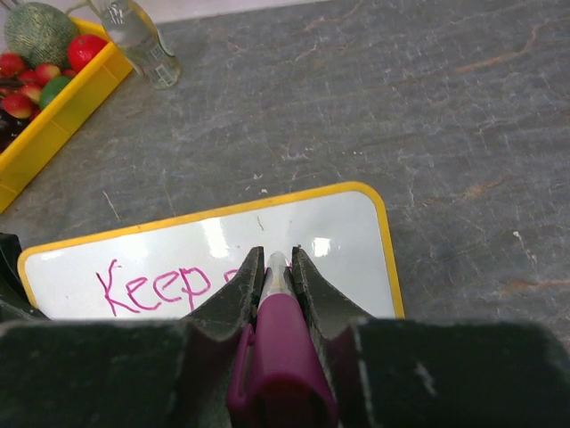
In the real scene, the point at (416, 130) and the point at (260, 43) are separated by 301 mm, point to point.
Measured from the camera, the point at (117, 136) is 556 mm away.
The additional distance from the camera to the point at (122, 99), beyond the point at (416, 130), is 195 mm.
